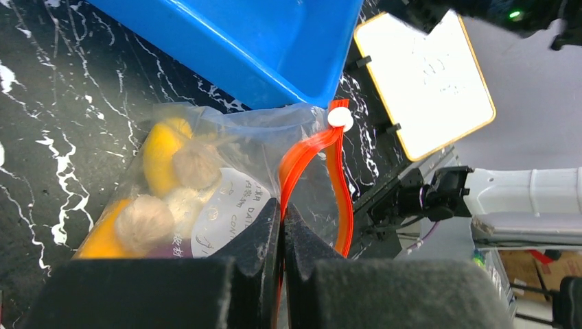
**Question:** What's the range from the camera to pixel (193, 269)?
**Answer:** About 3.3 cm.

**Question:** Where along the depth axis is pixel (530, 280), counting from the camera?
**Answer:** Estimated at 227.7 cm.

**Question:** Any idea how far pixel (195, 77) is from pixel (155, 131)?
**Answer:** Approximately 11.2 cm.

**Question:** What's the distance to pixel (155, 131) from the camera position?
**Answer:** I'd say 32.5 cm.

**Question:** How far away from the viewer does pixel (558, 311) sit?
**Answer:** Estimated at 154.5 cm.

